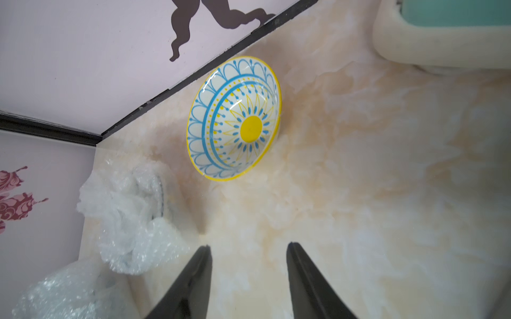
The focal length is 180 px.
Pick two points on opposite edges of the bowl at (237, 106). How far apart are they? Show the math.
Physical size ≈ 11.7 cm
Opposite edges: (204, 175), (264, 62)
Size in the image = √((264 - 204)² + (175 - 62)²) = 128 px
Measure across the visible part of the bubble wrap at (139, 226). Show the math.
Physical size ≈ 13.8 cm
Opposite edges: (116, 169), (156, 265)
Size in the image = √((156 - 116)² + (265 - 169)²) = 104 px
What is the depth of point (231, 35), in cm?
29.2
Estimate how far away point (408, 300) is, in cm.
12.4
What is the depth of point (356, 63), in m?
0.171
